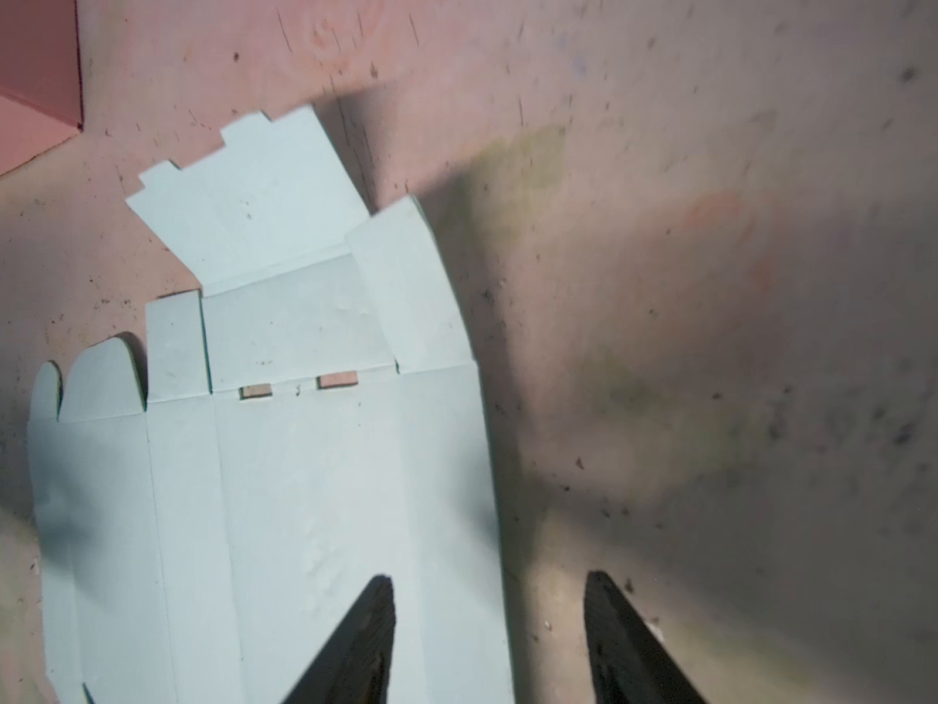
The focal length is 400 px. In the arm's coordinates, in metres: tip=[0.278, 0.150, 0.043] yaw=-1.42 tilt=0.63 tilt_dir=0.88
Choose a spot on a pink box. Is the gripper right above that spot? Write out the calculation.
Pink box: at (30, 104)
Where the gripper would land: (523, 541)
Offset right in the picture ~ -0.246 m
Offset up in the picture ~ 0.171 m
Picture right, in the arm's axes = (cos(yaw), sin(yaw)) = (cos(-1.42), sin(-1.42)) = (0.150, -0.989)
Picture up, in the arm's axes = (-sin(yaw), cos(yaw)) = (0.989, 0.150)
Move = offset right * picture right + offset up * picture up = -0.246 * (0.150, -0.989) + 0.171 * (0.989, 0.150) = (0.132, 0.269) m
Goal = tip + move = (0.278, 0.150) + (0.132, 0.269) = (0.410, 0.419) m
Distance to move = sqrt(0.132**2 + 0.269**2) = 0.300 m
Lined up (within 0.02 m)? 0.300 >= 0.02, so no
